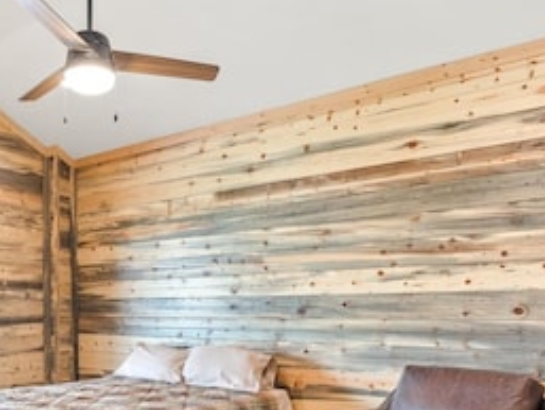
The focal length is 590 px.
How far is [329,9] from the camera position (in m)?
3.68

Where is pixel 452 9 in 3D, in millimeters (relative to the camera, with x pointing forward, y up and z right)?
(3598, 1004, 912)

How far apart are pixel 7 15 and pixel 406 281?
3143 mm

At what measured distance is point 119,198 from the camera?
533 centimetres

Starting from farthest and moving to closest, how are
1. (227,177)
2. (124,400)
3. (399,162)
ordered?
(227,177), (399,162), (124,400)

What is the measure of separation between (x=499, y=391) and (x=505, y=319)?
617mm

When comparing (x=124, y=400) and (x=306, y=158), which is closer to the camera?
(x=124, y=400)

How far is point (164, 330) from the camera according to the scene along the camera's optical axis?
4.89 m

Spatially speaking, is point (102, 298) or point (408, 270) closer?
point (408, 270)

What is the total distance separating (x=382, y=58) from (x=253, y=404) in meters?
2.28

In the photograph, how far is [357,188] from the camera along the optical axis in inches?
165

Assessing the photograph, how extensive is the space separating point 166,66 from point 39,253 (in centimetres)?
309

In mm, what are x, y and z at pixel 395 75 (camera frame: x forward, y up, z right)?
(4110, 778, 726)

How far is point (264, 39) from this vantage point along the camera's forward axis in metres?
3.96

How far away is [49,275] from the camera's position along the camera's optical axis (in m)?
5.28

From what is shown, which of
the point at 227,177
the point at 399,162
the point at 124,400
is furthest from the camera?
the point at 227,177

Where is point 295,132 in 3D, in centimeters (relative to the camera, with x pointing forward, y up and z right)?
(451, 49, 13)

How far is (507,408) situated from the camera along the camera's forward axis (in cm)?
295

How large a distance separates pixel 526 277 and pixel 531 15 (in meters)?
1.37

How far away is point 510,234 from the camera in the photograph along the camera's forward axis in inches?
144

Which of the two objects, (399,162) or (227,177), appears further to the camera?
(227,177)

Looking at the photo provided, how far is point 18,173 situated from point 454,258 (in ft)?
12.0

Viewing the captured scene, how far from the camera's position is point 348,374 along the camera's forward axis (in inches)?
158
